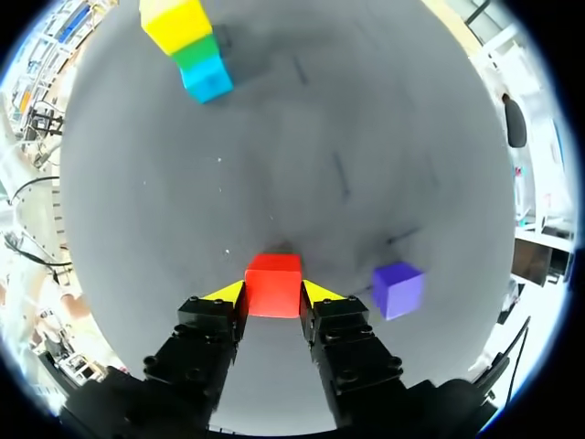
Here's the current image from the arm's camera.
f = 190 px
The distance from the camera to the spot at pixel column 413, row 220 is 12.8 cm.
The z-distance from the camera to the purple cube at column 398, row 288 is 10.3 cm.
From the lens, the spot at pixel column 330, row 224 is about 13.3 cm away.
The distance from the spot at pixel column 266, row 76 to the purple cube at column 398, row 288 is 18.3 cm.
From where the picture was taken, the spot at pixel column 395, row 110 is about 12.1 cm away.
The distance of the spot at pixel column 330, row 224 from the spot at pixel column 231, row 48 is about 17.5 cm.
